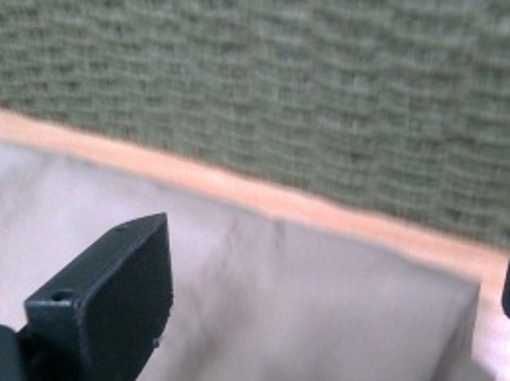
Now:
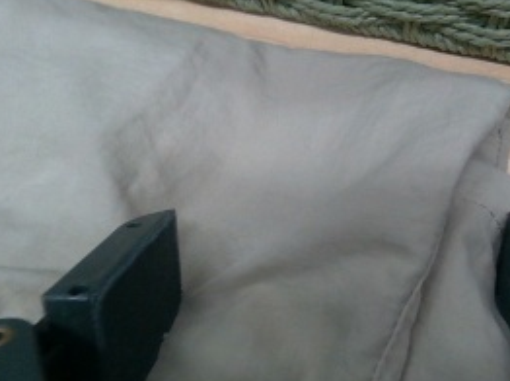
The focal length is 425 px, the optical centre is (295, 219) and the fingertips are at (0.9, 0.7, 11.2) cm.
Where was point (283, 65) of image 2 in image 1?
[298, 241]
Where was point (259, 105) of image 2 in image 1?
[278, 278]
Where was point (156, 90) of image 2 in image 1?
[201, 266]
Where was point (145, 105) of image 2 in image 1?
[193, 279]
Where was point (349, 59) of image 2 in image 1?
[349, 242]
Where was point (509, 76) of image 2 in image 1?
[475, 262]
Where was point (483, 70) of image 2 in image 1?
[454, 256]
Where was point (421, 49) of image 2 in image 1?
[409, 225]
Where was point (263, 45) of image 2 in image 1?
[284, 224]
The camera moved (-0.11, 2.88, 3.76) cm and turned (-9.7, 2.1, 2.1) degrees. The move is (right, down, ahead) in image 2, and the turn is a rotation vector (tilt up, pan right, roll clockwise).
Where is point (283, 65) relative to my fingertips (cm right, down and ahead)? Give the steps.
In image 1: (298, 241)
Lens distortion: small
Corrected for the turn = (298, 241) rotated by (9.7, -2.1, -2.1) degrees = (282, 169)
Disparity in y = 169 - 65 = 104 px
Pixels from centre = 169 - 219 = -50 px
Depth = (focal length * move down - pixels from centre * move ahead) / disparity = (425 * 2.88 - (-50) * 3.76) / 104 = (1224 - (-188)) / 104 = 1412 / 104 = 13.6 cm
Right of the camera = (x - centre x) * depth / focal length = (283 - 295) * 13.6 / 425 = -0.4 cm
Down from the camera = (y - centre y) * depth / focal length = (65 - 219) * 13.6 / 425 = -4.9 cm
From the fingertips = (right, down, depth) - fingertips = (-0.4, -4.9, 13.6) - (0.9, 0.7, 11.2) = (-1.3, -5.6, 2.4) cm
Is that point where the fingertips would close? no
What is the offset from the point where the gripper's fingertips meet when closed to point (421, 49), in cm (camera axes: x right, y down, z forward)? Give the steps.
In image 1: (409, 225)
Lens distortion: small
Corrected for the turn = (409, 225) rotated by (9.7, -2.1, -2.1) degrees = (393, 149)
Disparity in y = 149 - 49 = 100 px
Pixels from centre = 149 - 219 = -70 px
Depth = (focal length * move down - pixels from centre * move ahead) / disparity = (425 * 2.88 - (-70) * 3.76) / 100 = (1224 - (-263.2)) / 100 = 1487.2 / 100 = 14.9 cm
Right of the camera = (x - centre x) * depth / focal length = (421 - 295) * 14.9 / 425 = 4.4 cm
Down from the camera = (y - centre y) * depth / focal length = (49 - 219) * 14.9 / 425 = -6.0 cm
From the fingertips = (right, down, depth) - fingertips = (4.4, -6.0, 14.9) - (0.9, 0.7, 11.2) = (3.5, -6.7, 3.7) cm
Is that point where the fingertips would close? no
